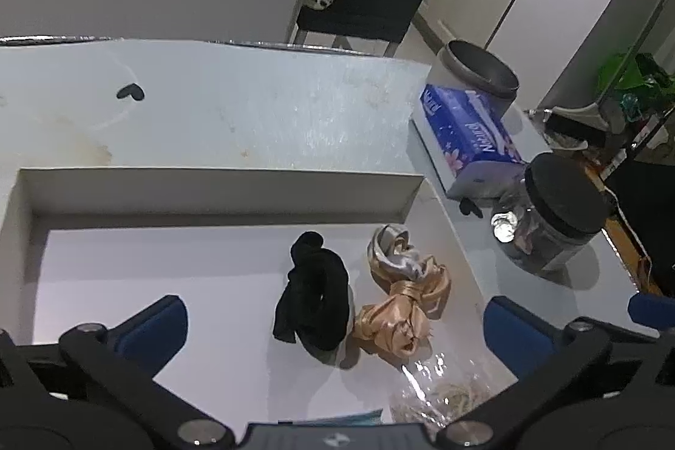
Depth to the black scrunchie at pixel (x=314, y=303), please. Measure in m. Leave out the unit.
0.294

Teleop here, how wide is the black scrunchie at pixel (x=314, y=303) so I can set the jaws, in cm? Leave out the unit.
4.2

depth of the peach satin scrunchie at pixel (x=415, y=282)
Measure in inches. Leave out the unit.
12.7

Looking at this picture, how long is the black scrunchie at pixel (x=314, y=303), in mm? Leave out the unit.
67

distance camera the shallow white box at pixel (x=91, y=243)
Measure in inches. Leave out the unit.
11.4

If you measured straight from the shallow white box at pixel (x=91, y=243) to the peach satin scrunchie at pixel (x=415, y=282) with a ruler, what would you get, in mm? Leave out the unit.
236

